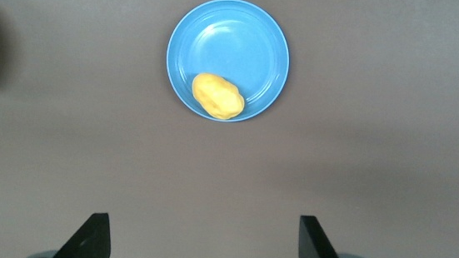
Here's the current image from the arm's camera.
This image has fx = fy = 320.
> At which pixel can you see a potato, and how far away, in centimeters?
(217, 96), 50.5 cm
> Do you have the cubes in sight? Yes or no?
No
